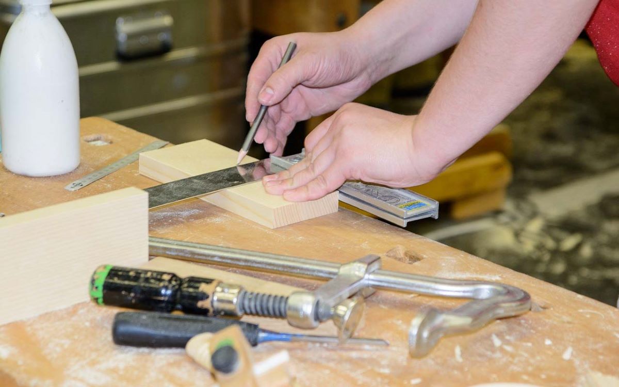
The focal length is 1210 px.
how long the wooden block @ (x=236, y=195) is in centimetres? Roughly is fine.
about 22 centimetres
Length of the chisel @ (x=197, y=325) (longest side) in centimetres? Roughly is fine.
about 24 centimetres
I'd like the distance from the camera to the wooden block @ (x=236, y=195). Answer in centimetres. Roughly is fine.
about 129 centimetres
